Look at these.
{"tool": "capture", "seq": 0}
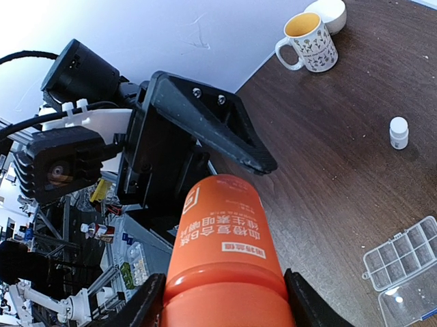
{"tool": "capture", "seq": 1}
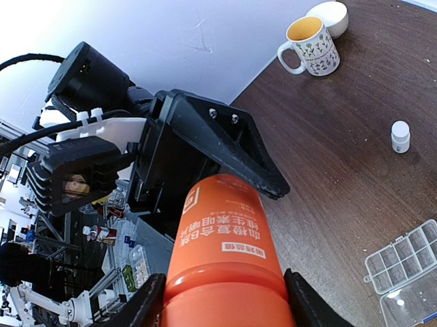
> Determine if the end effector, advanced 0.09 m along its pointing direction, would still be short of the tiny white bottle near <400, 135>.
yes
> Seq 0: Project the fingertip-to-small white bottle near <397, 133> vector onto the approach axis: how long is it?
approx. 0.21 m
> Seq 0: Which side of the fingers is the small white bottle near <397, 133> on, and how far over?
0.26 m right
